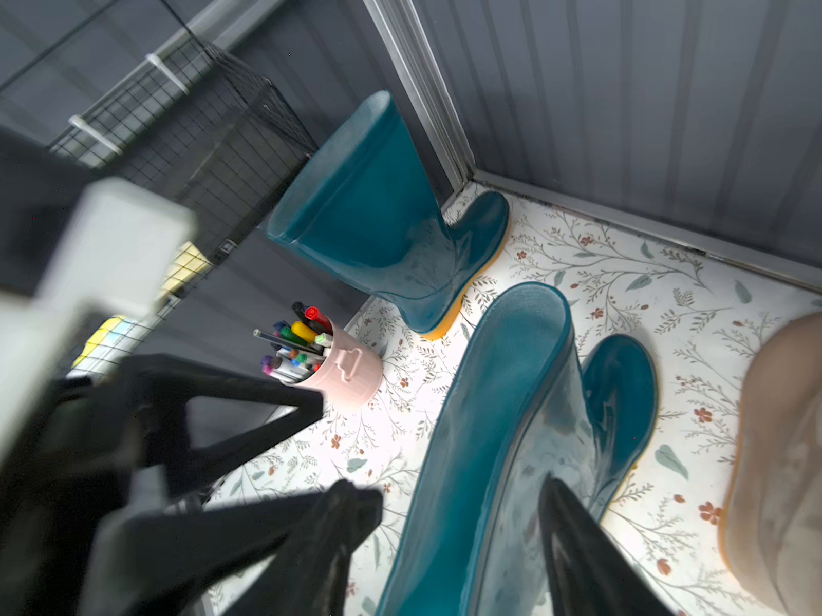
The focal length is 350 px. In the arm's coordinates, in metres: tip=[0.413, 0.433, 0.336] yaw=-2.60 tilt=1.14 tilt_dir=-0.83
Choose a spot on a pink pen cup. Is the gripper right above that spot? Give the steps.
Pink pen cup: pixel (350, 375)
Going straight down, the gripper lands at: (581, 555)
Offset right in the picture ≈ -0.248 m
Offset up in the picture ≈ 0.182 m
Picture right, in the arm's axes = (cos(yaw), sin(yaw)) = (cos(-2.60), sin(-2.60)) = (-0.857, -0.516)
Picture up, in the arm's axes = (-sin(yaw), cos(yaw)) = (0.516, -0.857)
Move = offset right × picture right + offset up × picture up = -0.248 × (-0.857, -0.516) + 0.182 × (0.516, -0.857) = (0.306, -0.028) m
Target = tip + move = (0.413, 0.433) + (0.306, -0.028) = (0.719, 0.405) m
Length of the move = √(0.306² + (-0.028)²) = 0.307 m
Lined up (within 0.02 m)? 0.307 ≥ 0.02, so no
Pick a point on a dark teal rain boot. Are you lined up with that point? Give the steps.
Dark teal rain boot: pixel (356, 214)
Going straight down, the gripper lands at: (581, 555)
Offset right in the picture ≈ -0.130 m
Offset up in the picture ≈ 0.240 m
Picture right, in the arm's axes = (cos(yaw), sin(yaw)) = (cos(-2.60), sin(-2.60)) = (-0.857, -0.516)
Picture up, in the arm's axes = (-sin(yaw), cos(yaw)) = (0.516, -0.857)
Move = offset right × picture right + offset up × picture up = -0.130 × (-0.857, -0.516) + 0.240 × (0.516, -0.857) = (0.235, -0.139) m
Target = tip + move = (0.413, 0.433) + (0.235, -0.139) = (0.648, 0.294) m
Length of the move = √(0.235² + (-0.139)²) = 0.273 m
Lined up (within 0.02 m)? 0.273 ≥ 0.02, so no
